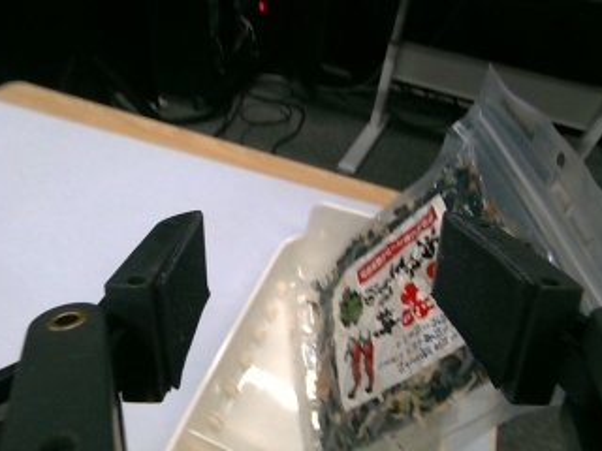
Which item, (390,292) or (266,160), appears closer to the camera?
(390,292)

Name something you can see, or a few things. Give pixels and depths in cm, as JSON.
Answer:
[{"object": "tray", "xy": [264, 376], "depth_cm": 32.4}, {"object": "packet", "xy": [414, 311], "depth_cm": 24.5}]

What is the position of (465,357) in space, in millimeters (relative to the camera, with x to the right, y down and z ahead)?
(81, 66, 205)

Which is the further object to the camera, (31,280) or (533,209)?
(31,280)

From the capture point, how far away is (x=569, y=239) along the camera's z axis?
0.587 ft

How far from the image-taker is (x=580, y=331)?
0.234 ft

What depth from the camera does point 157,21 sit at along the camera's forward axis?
1.49 meters

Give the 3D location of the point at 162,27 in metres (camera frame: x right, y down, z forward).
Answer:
(-0.528, -0.758, 1.532)

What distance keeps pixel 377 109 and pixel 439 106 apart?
1.455 feet

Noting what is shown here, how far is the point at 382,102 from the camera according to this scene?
5.409ft

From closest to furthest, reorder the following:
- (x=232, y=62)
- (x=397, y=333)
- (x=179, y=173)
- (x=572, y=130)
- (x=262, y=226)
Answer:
(x=397, y=333) → (x=262, y=226) → (x=179, y=173) → (x=572, y=130) → (x=232, y=62)

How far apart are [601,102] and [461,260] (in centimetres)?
162.8

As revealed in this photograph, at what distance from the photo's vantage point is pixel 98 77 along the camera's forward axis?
154.5 centimetres

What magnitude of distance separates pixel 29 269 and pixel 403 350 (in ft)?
1.15

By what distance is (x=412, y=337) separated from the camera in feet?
0.78

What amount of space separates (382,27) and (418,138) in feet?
1.73

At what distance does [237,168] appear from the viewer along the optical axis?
0.51 m

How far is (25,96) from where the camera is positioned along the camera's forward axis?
62.7 centimetres
